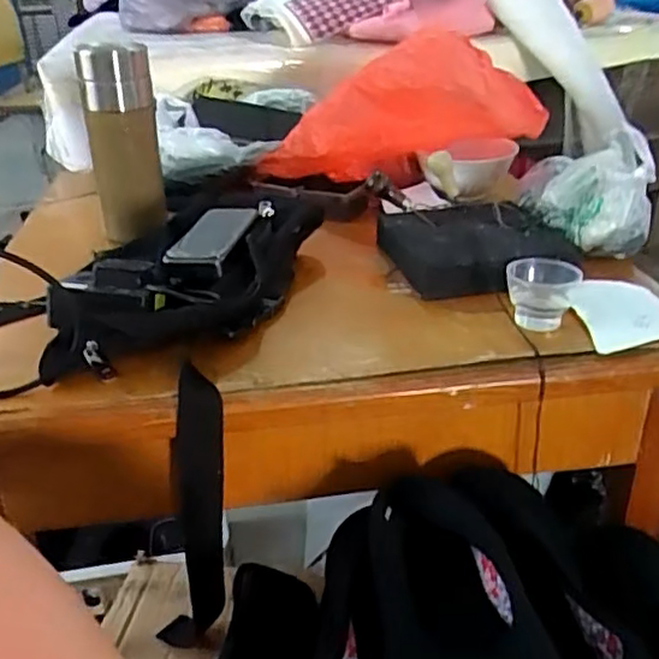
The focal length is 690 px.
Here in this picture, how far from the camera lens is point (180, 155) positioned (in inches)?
32.55

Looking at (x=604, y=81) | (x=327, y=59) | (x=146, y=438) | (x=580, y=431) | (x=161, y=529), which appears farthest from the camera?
(x=604, y=81)

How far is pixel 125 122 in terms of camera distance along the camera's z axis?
66.6 centimetres

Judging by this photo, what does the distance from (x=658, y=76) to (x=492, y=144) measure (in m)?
0.451

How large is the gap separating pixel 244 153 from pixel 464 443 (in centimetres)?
45.1

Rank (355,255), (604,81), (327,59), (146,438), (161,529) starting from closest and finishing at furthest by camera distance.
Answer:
1. (146,438)
2. (355,255)
3. (161,529)
4. (327,59)
5. (604,81)

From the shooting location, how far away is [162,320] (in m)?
0.504

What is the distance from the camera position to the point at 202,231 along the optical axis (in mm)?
612

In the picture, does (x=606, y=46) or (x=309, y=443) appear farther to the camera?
(x=606, y=46)

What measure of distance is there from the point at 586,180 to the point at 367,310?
25.4 cm

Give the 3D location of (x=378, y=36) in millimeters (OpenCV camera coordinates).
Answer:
(67, -404, 957)

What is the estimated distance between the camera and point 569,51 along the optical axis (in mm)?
1085

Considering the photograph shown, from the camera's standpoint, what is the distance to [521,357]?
510 mm

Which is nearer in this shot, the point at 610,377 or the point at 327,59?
the point at 610,377

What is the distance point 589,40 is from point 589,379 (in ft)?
2.537

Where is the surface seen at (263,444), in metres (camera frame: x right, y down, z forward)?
(-0.047, 0.082, 0.498)

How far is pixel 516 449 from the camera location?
0.556 metres

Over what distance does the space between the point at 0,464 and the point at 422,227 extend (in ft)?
1.344

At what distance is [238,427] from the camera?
0.485m

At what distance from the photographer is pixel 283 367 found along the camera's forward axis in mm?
508

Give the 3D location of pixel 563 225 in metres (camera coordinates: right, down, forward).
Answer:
(0.222, -0.099, 0.658)

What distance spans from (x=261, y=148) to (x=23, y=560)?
0.592m

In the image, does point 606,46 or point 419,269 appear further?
point 606,46
